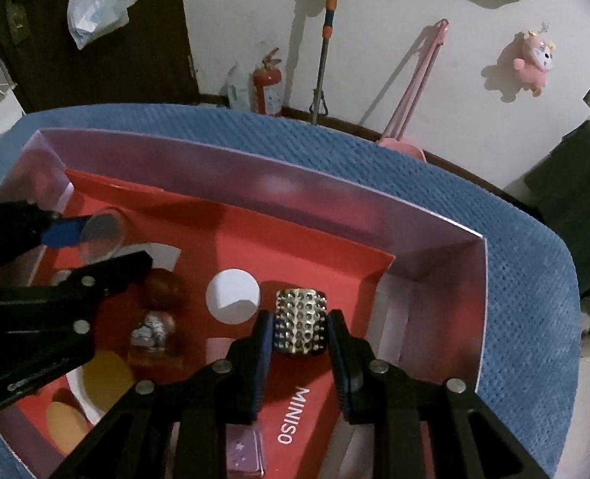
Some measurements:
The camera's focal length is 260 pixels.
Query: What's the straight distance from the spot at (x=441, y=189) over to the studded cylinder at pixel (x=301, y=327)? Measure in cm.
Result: 16.7 cm
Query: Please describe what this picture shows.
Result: A black gripper is closed around a small studded object above a red-bottomed box that holds several other small items and rests on a blue fabric surface.
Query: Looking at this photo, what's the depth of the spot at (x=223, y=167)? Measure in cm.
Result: 11.2 cm
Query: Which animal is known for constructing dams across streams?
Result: The beaver
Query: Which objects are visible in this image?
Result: Visible are black gripper fingers, a box with small items, a fire extinguisher, a pink long-handled tool, a pink plush-like figure and a plastic bag.
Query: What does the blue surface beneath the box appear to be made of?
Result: It appears to be made of woven fabric.
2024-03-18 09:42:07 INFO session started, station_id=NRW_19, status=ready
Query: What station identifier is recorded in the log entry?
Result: NRW_19
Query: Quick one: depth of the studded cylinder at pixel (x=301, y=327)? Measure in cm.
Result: 11.3 cm
